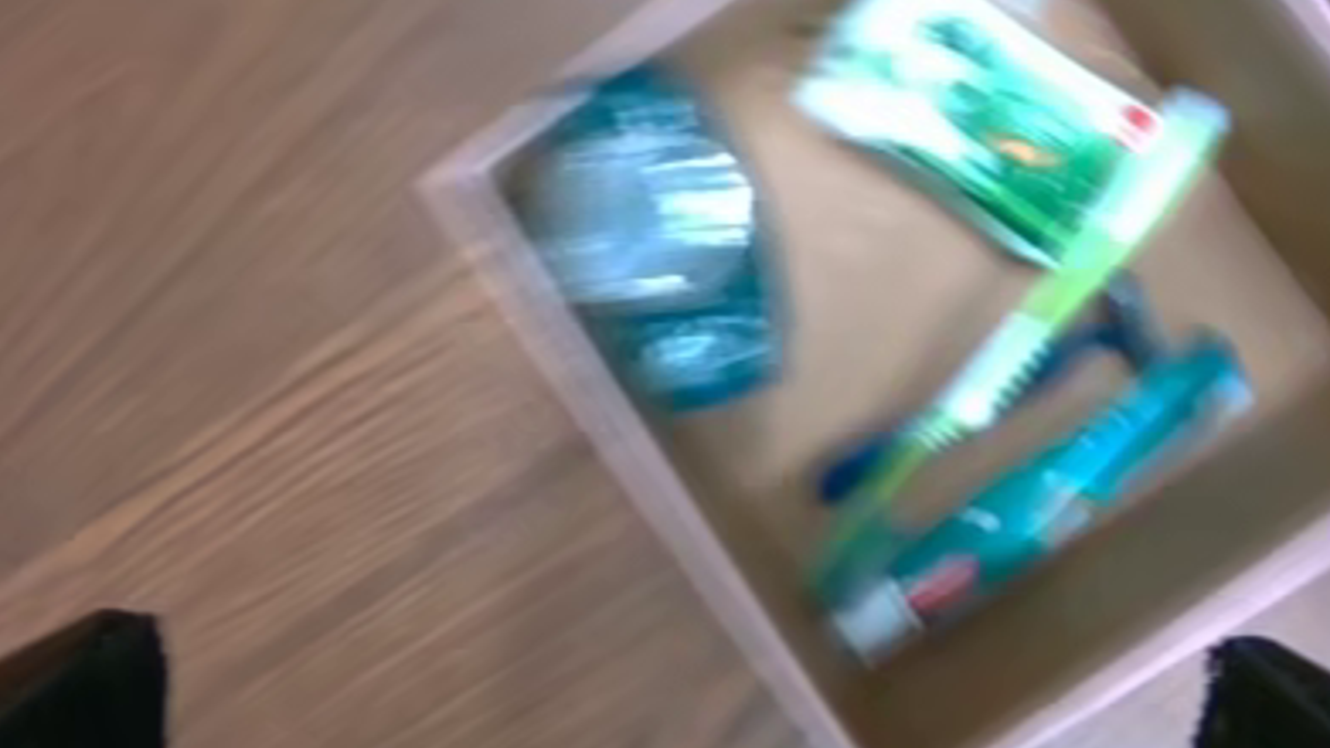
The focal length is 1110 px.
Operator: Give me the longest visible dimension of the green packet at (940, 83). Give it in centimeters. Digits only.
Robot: 9.3
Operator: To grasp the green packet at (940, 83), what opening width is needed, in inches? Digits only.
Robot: 2.1
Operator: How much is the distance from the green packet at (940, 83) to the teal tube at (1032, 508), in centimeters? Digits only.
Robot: 12.9
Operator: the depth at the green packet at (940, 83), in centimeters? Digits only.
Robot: 32.4
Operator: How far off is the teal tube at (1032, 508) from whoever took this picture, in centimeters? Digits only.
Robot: 32.8
